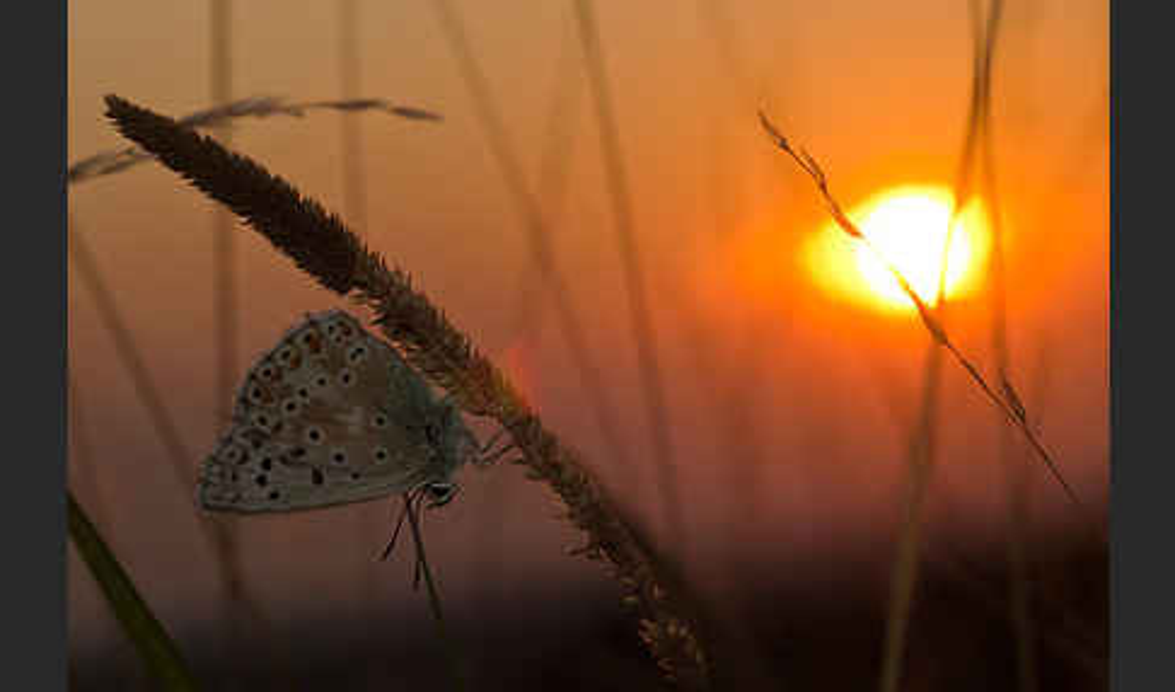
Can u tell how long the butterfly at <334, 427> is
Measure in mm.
Around 19 mm, longest side.
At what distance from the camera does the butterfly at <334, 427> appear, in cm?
Roughly 12.3 cm from the viewpoint.
